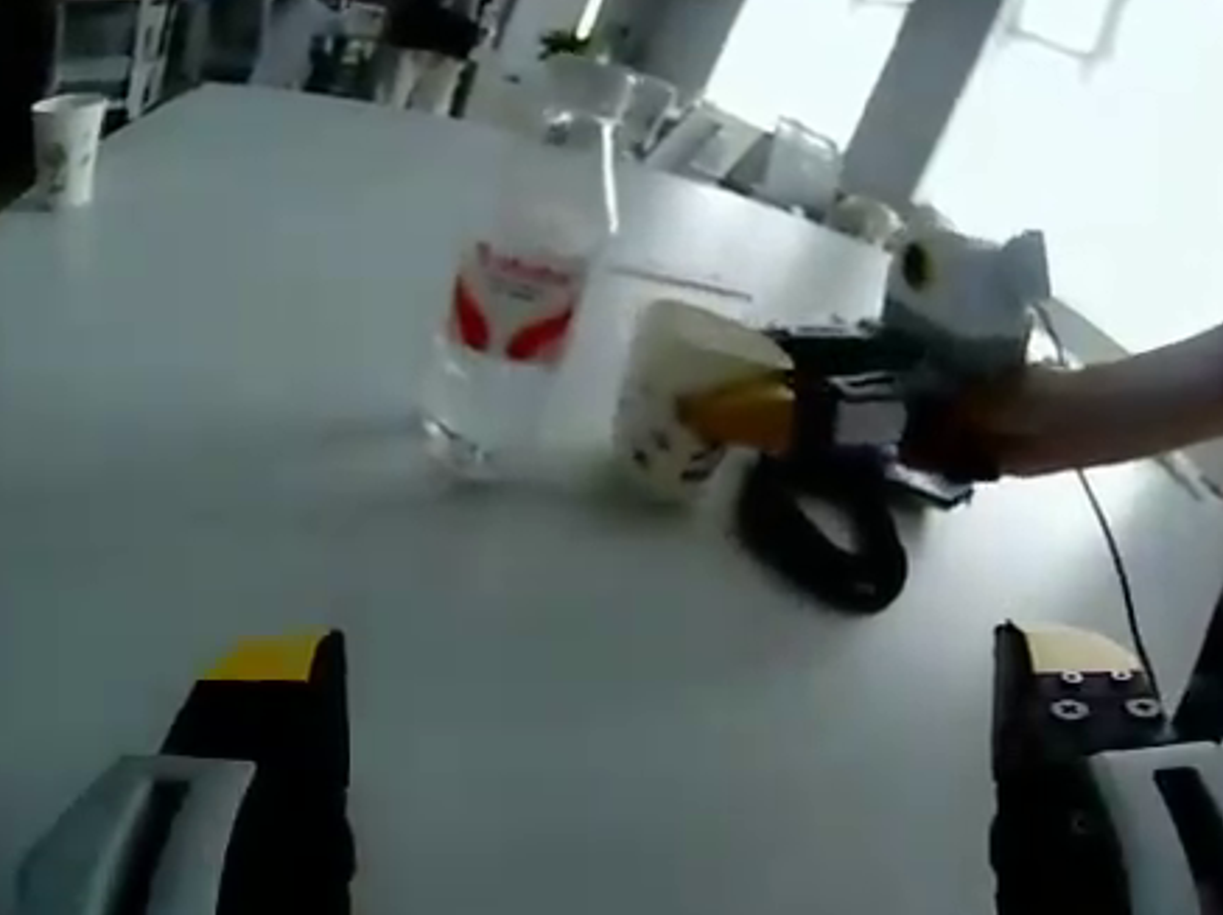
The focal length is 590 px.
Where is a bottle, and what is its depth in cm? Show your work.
Location: (524, 270)
Edge pixels: (467, 244), (582, 288)
Size in pixels = sqrt((582 - 467)^2 + (288 - 244)^2) = 123 px
Physical size: about 4.5 cm
Depth = focal length * physical size / size in pixels = 590 * 4.5 / 123 = 21.6 cm
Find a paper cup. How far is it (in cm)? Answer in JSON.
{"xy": [692, 351], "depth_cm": 25.3}
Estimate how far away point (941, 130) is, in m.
2.49
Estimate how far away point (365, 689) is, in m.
0.15
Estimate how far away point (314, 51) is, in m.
2.14
